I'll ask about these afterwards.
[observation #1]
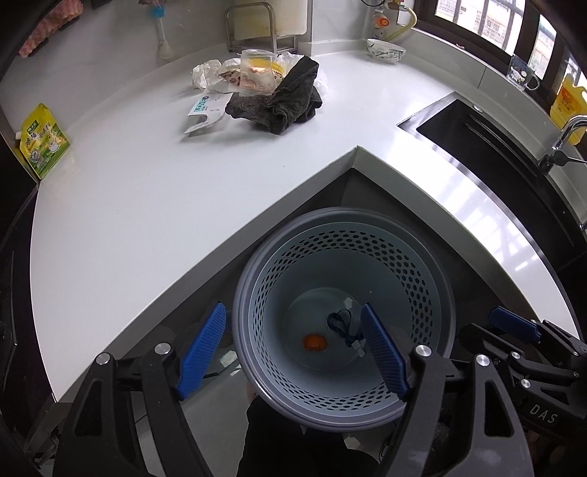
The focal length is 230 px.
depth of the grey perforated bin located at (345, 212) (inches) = 10.7
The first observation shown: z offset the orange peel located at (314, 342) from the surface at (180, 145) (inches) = 7.0
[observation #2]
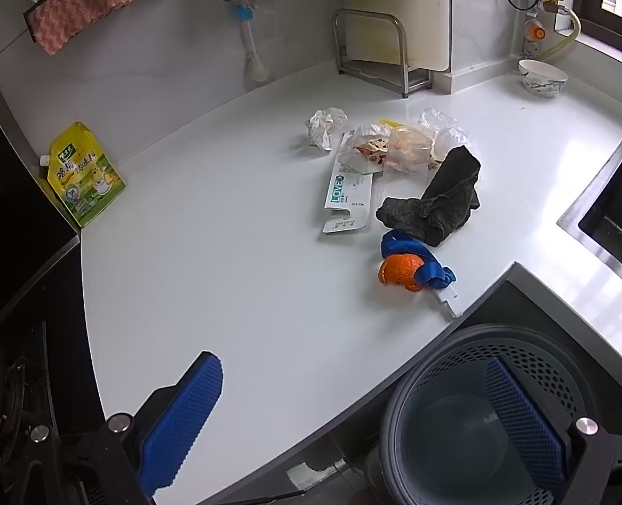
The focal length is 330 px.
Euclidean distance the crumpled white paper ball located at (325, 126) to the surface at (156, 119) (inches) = 13.8
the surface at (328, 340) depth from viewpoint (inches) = 12.0
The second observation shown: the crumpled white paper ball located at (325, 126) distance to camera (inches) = 18.6
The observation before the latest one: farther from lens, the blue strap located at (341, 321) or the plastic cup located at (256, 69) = blue strap
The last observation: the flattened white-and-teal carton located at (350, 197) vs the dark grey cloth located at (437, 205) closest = dark grey cloth
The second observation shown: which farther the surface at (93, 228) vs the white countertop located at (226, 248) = surface at (93, 228)
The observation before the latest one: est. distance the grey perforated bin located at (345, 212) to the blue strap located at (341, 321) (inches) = 11.0
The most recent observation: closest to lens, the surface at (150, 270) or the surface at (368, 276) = surface at (368, 276)
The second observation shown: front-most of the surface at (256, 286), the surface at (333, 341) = surface at (333, 341)
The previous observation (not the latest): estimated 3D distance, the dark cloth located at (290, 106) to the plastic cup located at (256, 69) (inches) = 5.0
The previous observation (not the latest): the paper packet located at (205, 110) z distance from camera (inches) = 9.8
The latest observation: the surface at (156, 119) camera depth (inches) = 22.1
